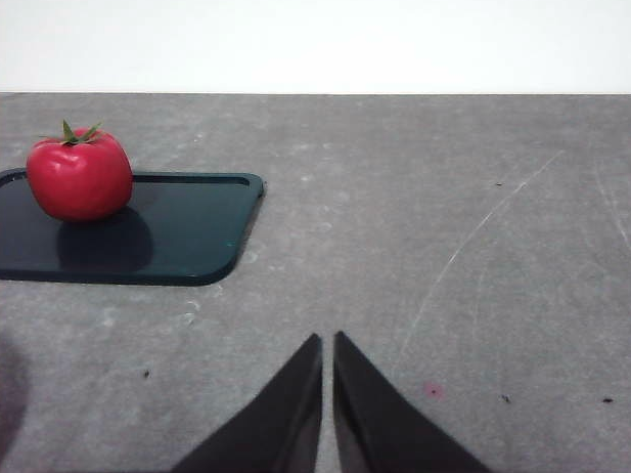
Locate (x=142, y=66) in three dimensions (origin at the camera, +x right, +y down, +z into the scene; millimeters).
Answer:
(-253, -249, 684)

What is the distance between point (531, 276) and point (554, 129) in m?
0.304

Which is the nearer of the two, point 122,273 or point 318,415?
point 318,415

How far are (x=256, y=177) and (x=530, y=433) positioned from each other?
12.46 inches

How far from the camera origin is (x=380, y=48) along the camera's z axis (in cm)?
64.4

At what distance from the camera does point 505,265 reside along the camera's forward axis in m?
0.334

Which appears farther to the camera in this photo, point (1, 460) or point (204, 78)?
point (204, 78)

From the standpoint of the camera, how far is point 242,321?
29.4cm

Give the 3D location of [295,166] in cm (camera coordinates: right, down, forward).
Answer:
(-2.1, -7.3, 48.1)

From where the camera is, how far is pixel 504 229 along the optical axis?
1.223 feet

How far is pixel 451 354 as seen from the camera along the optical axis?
266mm

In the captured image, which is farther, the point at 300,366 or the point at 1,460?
the point at 1,460

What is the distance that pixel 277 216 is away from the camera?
0.399m

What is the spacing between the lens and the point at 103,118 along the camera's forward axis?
2.012 feet

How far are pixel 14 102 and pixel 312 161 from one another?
48.1cm

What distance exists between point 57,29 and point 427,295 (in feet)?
2.164

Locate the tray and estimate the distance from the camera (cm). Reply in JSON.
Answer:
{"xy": [185, 233], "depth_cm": 37.3}

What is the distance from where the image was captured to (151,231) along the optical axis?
37.8 centimetres
